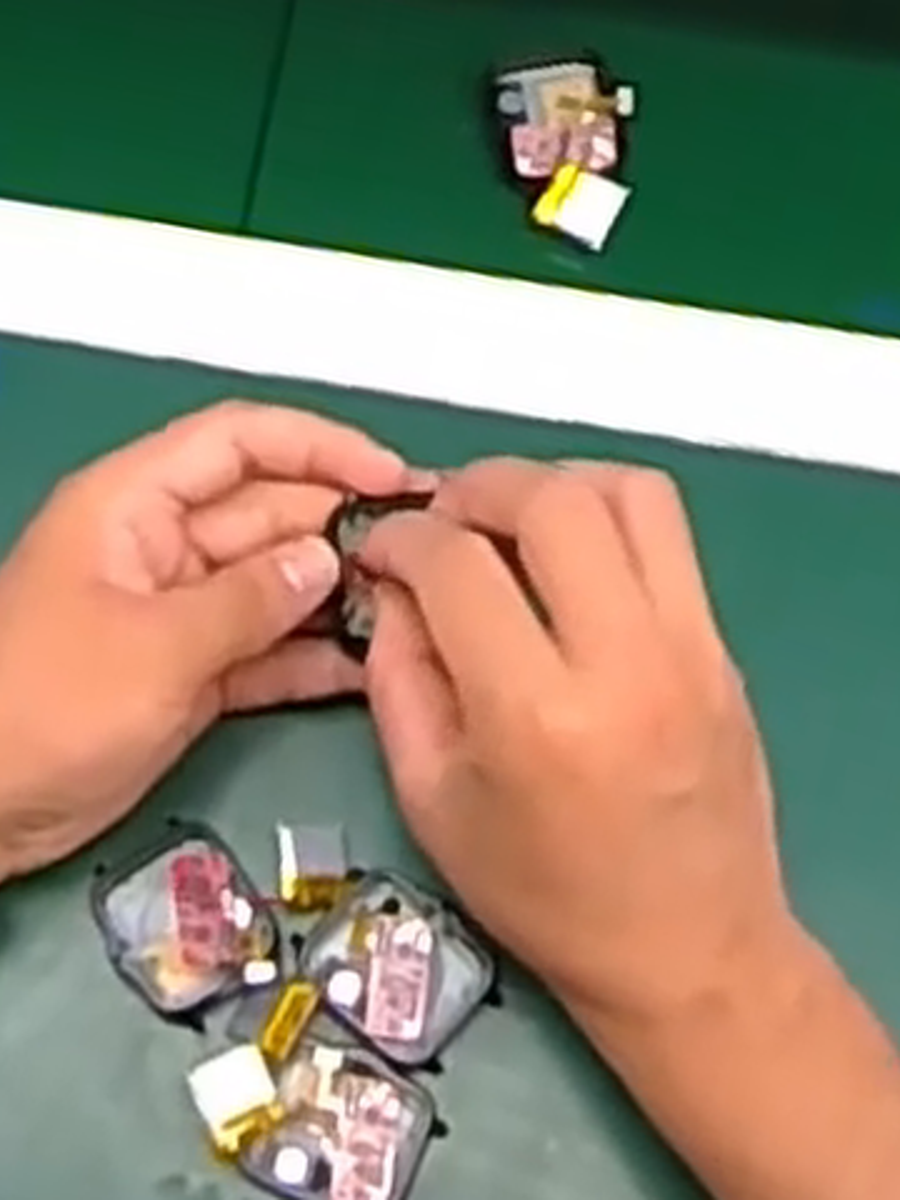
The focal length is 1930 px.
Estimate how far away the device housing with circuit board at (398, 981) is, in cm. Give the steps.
Endpoints: (332, 907), (467, 1024)
Physical span ~ 4.5 cm
Span in pixels = sqrt((467 - 332)**2 + (1024 - 907)**2) = 179 px
Depth = focal length * physical span / span in pixels = 1930 * 4.5 / 179 = 48.5 cm
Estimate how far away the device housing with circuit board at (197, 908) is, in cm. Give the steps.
Endpoints: (170, 822), (270, 981)
Physical span ~ 4.7 cm
Span in pixels = sqrt((270 - 170)**2 + (981 - 822)**2) = 188 px
Depth = focal length * physical span / span in pixels = 1930 * 4.7 / 188 = 48.2 cm
